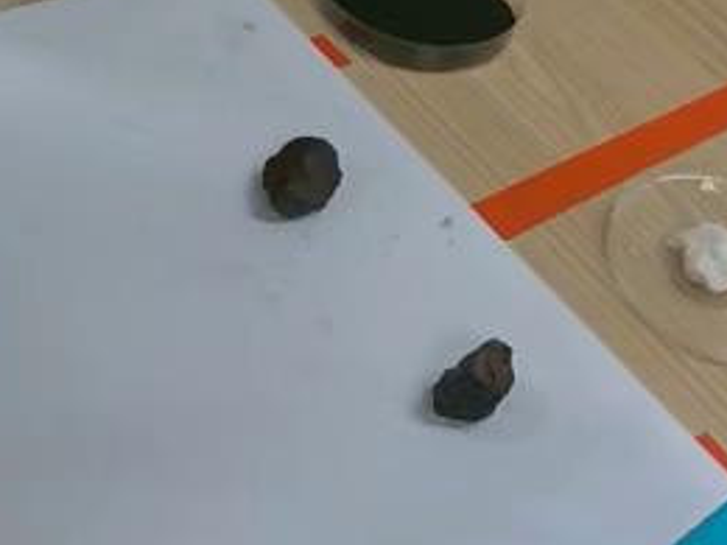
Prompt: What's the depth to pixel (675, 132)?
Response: Pixel (675, 132) sits about 43.4 cm away.

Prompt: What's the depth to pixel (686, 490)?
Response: Pixel (686, 490) sits about 33.0 cm away.

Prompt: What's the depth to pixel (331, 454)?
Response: Pixel (331, 454) sits about 32.5 cm away.

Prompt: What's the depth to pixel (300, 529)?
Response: Pixel (300, 529) sits about 30.9 cm away.

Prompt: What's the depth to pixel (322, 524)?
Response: Pixel (322, 524) sits about 31.1 cm away.

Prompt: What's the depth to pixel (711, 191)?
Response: Pixel (711, 191) sits about 41.5 cm away.

